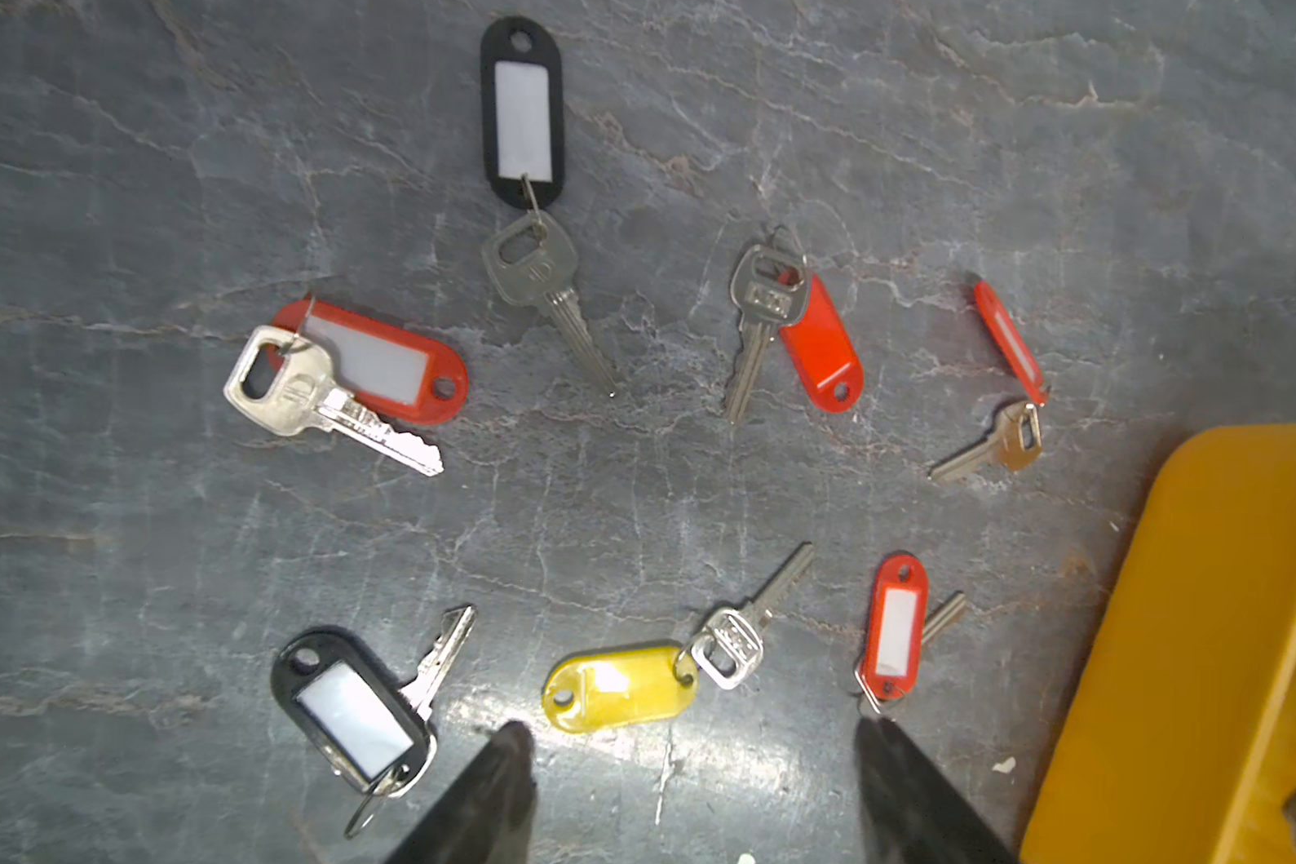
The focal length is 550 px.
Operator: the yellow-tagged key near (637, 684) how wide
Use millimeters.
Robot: 22 mm
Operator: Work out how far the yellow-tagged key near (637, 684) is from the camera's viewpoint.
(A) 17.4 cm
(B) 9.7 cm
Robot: A
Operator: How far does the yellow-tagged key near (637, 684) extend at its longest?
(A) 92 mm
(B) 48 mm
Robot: B
